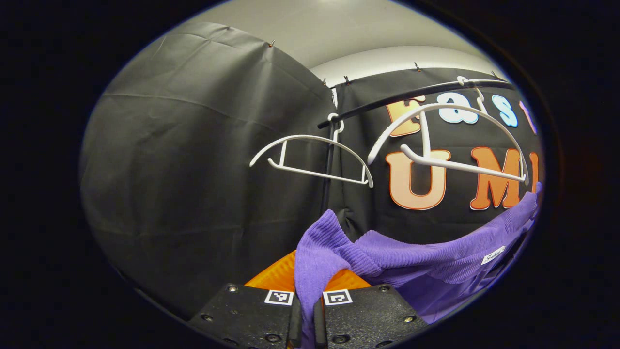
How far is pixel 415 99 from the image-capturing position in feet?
1.928

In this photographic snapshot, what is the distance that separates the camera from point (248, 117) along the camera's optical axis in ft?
1.524

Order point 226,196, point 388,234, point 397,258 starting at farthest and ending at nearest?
1. point 388,234
2. point 226,196
3. point 397,258

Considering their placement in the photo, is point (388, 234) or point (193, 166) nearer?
point (193, 166)

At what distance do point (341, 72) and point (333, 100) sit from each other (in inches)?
45.43

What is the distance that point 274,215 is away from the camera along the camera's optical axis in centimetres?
52.4

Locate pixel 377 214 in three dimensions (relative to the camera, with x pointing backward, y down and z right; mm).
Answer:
(-717, 216, 347)

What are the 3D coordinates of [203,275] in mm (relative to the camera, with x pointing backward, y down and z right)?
(-274, 316, -302)

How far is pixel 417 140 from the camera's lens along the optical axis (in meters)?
0.582

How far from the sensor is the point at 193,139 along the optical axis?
12.41 inches

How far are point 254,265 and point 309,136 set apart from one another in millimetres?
485

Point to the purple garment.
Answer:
(436, 261)

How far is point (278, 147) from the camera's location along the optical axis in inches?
22.65

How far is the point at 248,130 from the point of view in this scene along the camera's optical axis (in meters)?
0.467

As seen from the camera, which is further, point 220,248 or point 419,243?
point 419,243

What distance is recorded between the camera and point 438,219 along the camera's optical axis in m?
0.466

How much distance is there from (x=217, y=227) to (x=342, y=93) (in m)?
1.204

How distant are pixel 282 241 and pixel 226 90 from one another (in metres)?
0.646
